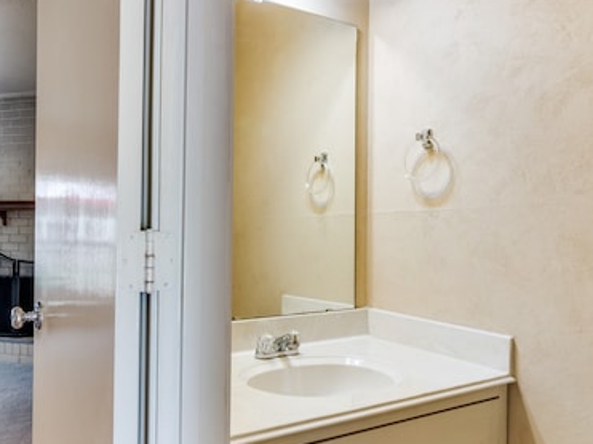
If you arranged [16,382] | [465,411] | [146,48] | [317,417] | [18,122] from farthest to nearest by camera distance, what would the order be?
1. [18,122]
2. [16,382]
3. [465,411]
4. [317,417]
5. [146,48]

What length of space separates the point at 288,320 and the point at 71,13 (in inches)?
44.0

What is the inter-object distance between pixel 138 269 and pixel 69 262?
38 centimetres

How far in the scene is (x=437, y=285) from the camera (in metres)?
1.63

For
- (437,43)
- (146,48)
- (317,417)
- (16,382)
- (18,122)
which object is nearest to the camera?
(146,48)

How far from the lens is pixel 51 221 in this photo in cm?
114

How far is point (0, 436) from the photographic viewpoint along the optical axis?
258 cm

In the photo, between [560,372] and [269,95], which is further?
[269,95]

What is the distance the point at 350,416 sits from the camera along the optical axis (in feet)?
3.54

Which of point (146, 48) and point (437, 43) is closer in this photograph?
point (146, 48)

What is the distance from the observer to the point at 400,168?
1.76 m

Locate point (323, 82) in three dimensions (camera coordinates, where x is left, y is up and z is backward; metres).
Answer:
(-0.09, 0.51, -1.85)

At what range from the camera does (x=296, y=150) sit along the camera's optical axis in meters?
1.80

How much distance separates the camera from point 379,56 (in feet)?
6.08

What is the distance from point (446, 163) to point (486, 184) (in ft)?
0.50

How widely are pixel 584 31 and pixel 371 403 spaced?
1.05m

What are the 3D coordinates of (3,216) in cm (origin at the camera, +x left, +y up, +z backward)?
(281, 6, -447)

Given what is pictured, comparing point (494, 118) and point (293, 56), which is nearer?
point (494, 118)

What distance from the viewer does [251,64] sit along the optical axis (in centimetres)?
167

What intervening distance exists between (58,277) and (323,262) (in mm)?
998

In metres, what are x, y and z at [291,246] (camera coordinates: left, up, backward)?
(0.02, -0.09, -1.77)

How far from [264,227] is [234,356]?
456 mm

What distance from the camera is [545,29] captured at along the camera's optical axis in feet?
4.55
